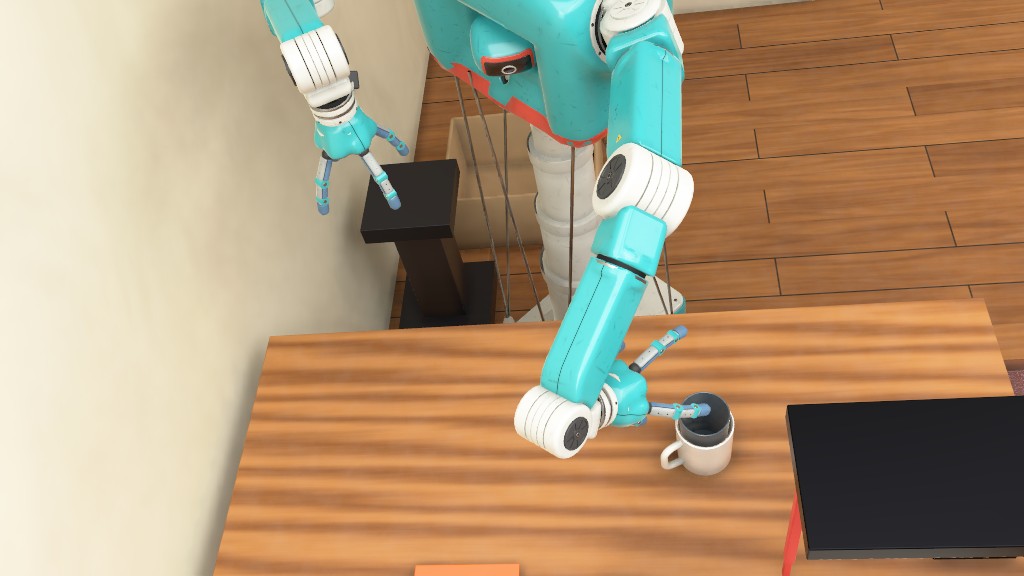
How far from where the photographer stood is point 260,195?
186.1cm

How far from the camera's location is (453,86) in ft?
10.791

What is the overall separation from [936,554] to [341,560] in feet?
2.816

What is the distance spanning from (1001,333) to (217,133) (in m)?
1.943

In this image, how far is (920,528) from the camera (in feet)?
3.293

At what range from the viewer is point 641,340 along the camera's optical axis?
5.270 ft

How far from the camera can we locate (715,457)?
138.8 centimetres

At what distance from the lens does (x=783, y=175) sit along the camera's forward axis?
2805 millimetres

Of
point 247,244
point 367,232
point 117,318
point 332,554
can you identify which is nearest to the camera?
point 117,318

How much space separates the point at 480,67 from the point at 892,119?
6.079 feet

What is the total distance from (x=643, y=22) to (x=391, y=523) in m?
0.843

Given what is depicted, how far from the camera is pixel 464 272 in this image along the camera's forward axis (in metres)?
2.615

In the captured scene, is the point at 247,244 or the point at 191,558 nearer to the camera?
the point at 191,558

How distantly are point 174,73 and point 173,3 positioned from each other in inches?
4.71

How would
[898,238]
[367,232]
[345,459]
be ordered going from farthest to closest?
[898,238]
[367,232]
[345,459]

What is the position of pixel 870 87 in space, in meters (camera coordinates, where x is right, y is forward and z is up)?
(1.137, 2.967, 0.636)

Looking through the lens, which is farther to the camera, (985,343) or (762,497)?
(985,343)

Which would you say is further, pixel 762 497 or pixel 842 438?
pixel 762 497

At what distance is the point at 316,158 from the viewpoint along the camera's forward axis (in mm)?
2188

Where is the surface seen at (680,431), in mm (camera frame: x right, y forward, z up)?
(259, 1441, -221)

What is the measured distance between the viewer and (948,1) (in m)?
3.151

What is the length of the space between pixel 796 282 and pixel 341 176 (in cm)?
125.6

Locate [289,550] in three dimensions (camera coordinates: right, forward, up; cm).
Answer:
(-35.1, 147.5, -41.4)
